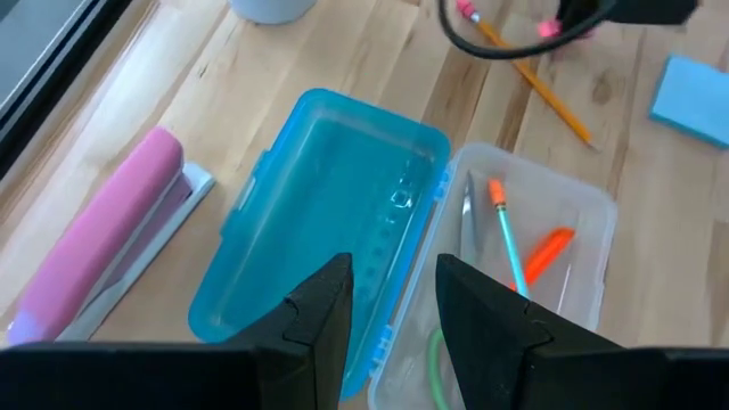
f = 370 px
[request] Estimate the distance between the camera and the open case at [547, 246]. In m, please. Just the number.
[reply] 0.305
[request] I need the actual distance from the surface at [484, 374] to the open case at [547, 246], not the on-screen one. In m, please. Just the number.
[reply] 0.264
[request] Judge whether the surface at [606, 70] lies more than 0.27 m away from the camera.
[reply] Yep
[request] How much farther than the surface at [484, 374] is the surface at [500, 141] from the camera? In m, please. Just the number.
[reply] 0.271
